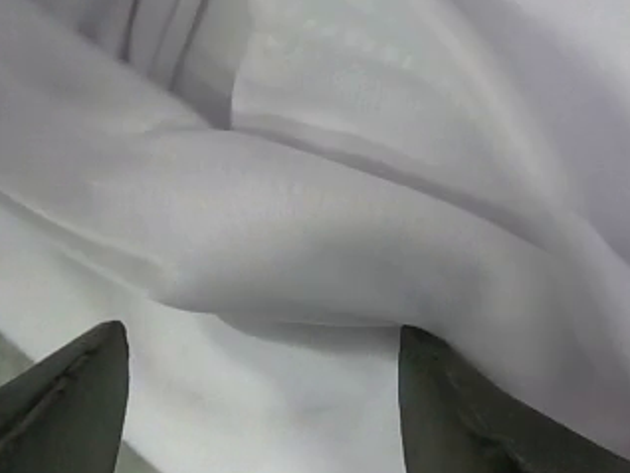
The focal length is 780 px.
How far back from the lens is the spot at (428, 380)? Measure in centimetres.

11.5 centimetres

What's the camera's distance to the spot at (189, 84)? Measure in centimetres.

16.4 centimetres

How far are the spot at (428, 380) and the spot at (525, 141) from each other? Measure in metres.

0.042 metres

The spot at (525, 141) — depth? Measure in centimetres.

12.6 centimetres

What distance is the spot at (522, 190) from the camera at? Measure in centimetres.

13.0 centimetres

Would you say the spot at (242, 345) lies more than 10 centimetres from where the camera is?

yes

